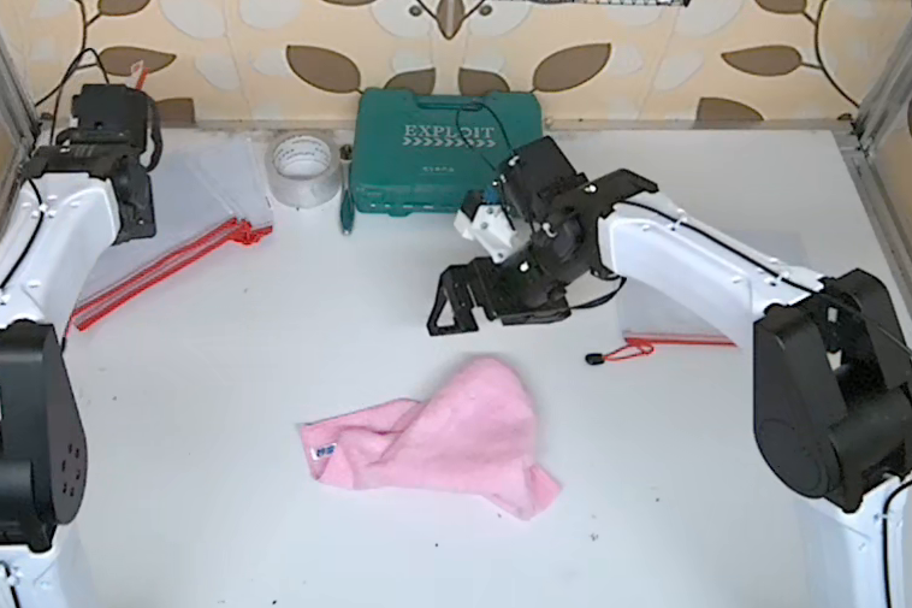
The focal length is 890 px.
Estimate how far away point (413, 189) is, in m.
1.092
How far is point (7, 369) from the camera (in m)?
0.494
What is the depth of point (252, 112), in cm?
125.5
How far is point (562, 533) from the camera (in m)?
0.903
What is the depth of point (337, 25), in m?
1.129
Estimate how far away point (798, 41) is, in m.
1.156
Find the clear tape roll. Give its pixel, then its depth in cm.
(303, 170), 116.8 cm
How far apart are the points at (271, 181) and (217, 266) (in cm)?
13.3
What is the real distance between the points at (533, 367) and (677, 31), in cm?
48.3
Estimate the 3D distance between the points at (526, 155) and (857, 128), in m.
0.690
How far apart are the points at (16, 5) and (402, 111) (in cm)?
50.7
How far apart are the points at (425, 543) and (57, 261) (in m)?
0.486
